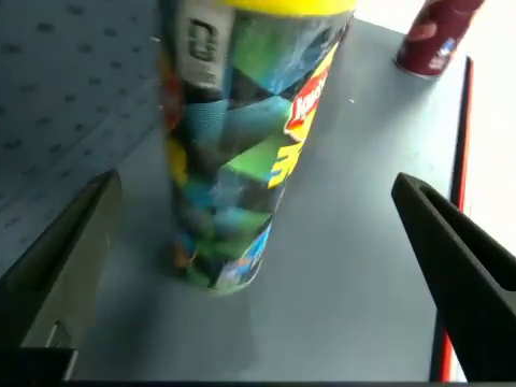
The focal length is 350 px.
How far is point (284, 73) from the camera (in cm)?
11.9
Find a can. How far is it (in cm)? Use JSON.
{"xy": [442, 22], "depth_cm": 39.9}
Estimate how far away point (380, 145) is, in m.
0.361
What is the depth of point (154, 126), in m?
0.356
